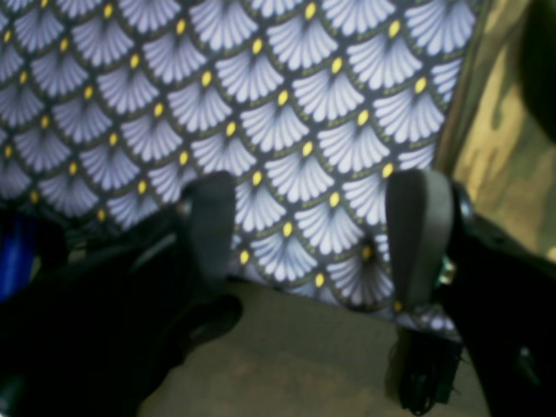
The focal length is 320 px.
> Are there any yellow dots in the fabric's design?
Yes, there are.
> The scale-patterned cloth located at x=227, y=104 closer than the point located at x=545, y=174? (Y/N)
N.
> If you stretched a string from pixel x=448, y=216 straight to pixel x=392, y=358, how long would it be? Report lengths in millimetres. Leave out the unit.
1028
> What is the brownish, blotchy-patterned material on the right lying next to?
It is next to the dark fabric with the pale fan shapes.
> Measure the point located at x=545, y=174 to the scale-patterned cloth located at x=227, y=104, straight line. Report lengths in millimetres. Leave out the unit.
147
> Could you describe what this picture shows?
Two dark gripper fingers are over a dark fabric covered in pale fan shapes with yellow dots, with a plain grey-brown surface below and a blotchy brownish material to the right.
> Need the camera-distance difference: pixel x=392, y=358 minus pixel x=135, y=262. Report lengths in millimetres. Leave out the unit.
862
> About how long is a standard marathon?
About 42.2 kilometres.
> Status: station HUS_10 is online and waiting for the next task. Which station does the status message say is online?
The station that is online is HUS_10.
